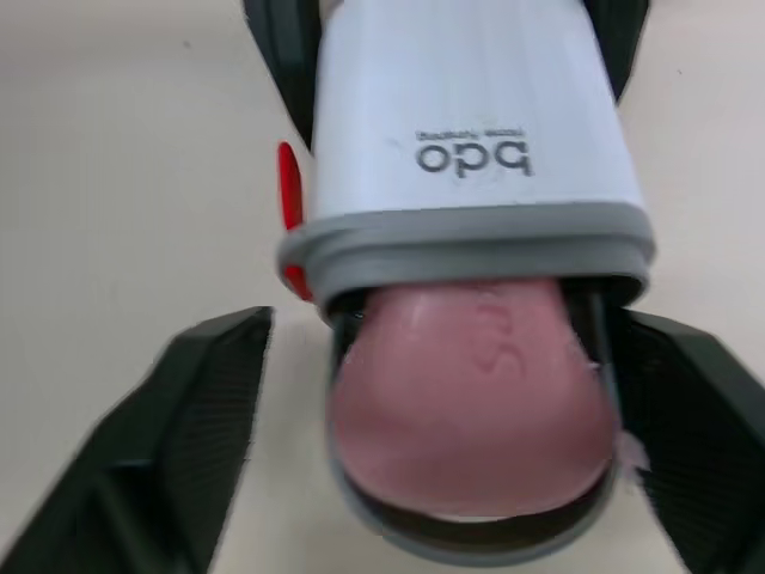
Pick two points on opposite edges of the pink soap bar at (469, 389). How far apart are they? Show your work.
Real size ≈ 3.5 cm
Edges: (466, 282), (473, 515)
Apparent size = √((473 − 466)² + (515 − 282)²) = 233 px
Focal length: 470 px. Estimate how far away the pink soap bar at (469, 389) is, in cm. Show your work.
Distance = focal length × real size ÷ apparent size = 470 × 3.5 ÷ 233 = 7.1 cm
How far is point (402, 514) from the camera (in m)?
0.077
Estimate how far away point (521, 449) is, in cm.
6.7
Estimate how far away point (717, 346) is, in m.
0.071
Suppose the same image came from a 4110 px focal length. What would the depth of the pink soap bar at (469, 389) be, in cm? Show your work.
Distance = focal length × real size ÷ apparent size = 4110 × 3.5 ÷ 233 = 61.7 cm
